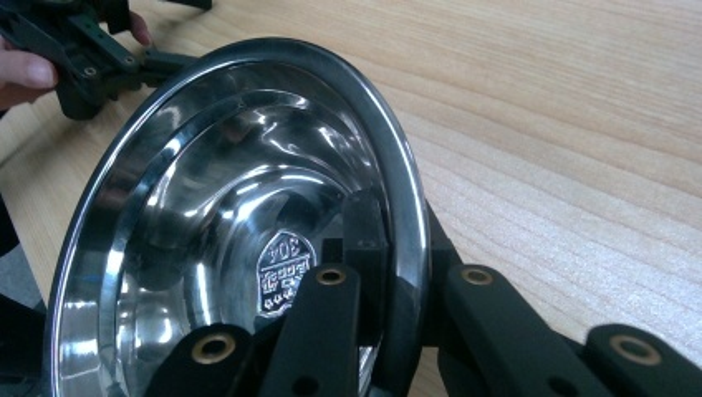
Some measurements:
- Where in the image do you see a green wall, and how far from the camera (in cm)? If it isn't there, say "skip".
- skip
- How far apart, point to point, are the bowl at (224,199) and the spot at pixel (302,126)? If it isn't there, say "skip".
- 5.7 centimetres
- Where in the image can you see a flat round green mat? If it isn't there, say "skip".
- skip
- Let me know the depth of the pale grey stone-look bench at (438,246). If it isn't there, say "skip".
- skip
